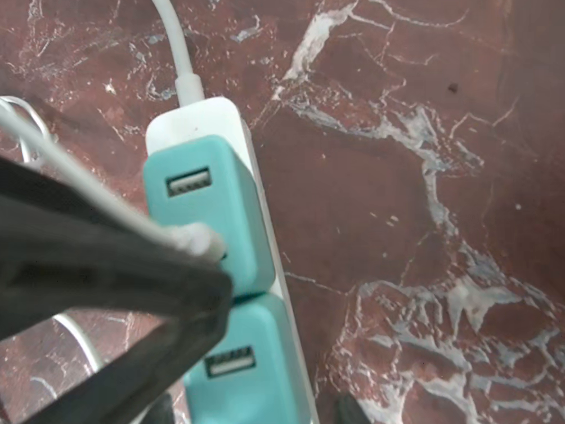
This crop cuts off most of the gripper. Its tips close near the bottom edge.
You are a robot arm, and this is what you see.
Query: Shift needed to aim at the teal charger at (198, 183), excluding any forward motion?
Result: 0.6 in to the left, 1.8 in up
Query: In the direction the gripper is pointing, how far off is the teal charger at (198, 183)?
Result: 1.1 in
